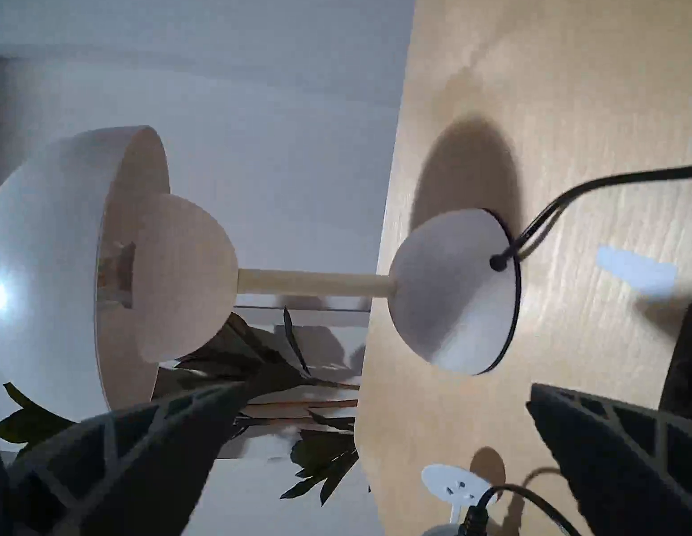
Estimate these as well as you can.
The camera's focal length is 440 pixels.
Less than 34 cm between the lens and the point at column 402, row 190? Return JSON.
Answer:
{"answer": false}
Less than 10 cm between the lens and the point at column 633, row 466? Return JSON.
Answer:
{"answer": true}
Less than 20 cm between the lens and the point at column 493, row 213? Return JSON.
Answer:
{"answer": false}
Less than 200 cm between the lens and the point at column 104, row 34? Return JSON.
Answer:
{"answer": true}
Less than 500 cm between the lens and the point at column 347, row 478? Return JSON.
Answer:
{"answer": true}
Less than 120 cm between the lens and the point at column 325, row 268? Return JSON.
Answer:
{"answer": false}
